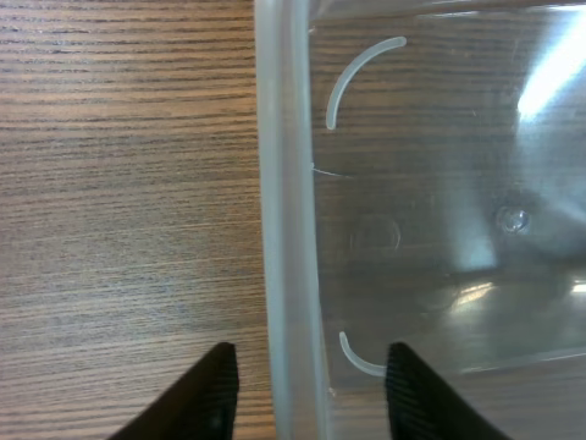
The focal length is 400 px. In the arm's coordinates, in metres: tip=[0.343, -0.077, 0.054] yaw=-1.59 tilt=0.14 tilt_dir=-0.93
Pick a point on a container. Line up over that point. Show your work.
Container: pixel (481, 127)
Spot straight below the gripper: (293, 244)
Gap right in the picture ≈ 0.071 m
Gap up in the picture ≈ 0.045 m
Picture right, in the arm's axes = (cos(yaw), sin(yaw)) = (cos(-1.59), sin(-1.59)) = (-0.019, -1.000)
Picture up, in the arm's axes = (-sin(yaw), cos(yaw)) = (1.000, -0.019)
Move = gap right × picture right + gap up × picture up = 0.071 × (-0.019, -1.000) + 0.045 × (1.000, -0.019) = (0.044, -0.072) m
New position = tip + move = (0.343, -0.077) + (0.044, -0.072) = (0.387, -0.149) m
Distance to move = √(0.044² + (-0.072)²) = 0.084 m
Lined up to begin with (within 0.02 m)? 0.084 ≥ 0.02, so no
